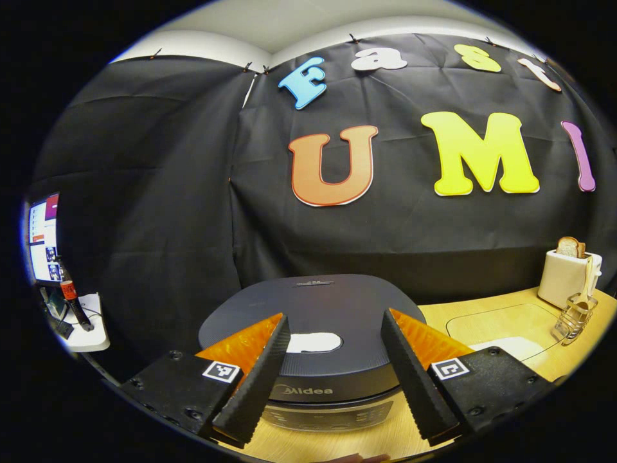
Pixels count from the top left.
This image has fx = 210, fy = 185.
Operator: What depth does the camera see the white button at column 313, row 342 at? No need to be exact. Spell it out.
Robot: Fourteen centimetres
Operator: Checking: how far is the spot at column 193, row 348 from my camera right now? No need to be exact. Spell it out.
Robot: Fifty-six centimetres
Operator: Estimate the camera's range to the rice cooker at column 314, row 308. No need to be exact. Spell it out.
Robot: Nineteen centimetres
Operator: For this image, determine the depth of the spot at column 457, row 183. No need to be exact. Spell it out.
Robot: Thirty-eight centimetres
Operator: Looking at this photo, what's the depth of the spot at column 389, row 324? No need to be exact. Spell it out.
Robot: Twelve centimetres
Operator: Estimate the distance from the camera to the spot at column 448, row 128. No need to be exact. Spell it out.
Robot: Thirty-six centimetres
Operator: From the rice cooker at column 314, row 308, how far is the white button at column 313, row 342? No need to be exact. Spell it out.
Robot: Six centimetres
